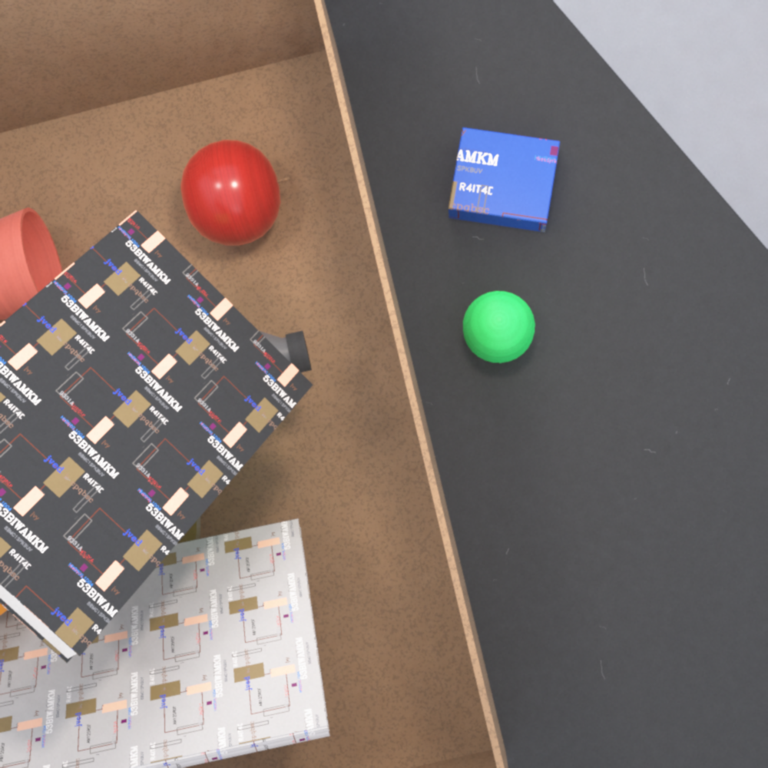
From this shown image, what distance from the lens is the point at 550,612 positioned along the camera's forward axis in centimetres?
89.5

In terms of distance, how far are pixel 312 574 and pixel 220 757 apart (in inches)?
9.40

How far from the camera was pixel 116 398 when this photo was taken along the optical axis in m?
0.72

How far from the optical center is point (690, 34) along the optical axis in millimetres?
1878

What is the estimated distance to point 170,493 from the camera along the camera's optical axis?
71.2cm

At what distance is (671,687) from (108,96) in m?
0.67

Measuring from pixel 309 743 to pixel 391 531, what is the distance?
176 millimetres

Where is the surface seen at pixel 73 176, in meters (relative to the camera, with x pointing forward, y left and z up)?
(0.978, 0.266, 0.178)

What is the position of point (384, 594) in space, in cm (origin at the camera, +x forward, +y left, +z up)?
(90.4, 0.0, -16.7)

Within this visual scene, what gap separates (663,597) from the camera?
2.920ft

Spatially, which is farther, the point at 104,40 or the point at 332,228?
the point at 332,228

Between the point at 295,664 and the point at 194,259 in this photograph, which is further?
the point at 194,259

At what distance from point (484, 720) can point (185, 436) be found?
0.34 meters

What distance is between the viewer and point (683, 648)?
0.88 metres

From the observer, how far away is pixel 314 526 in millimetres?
917

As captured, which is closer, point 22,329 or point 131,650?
point 22,329

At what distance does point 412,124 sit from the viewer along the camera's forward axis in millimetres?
964
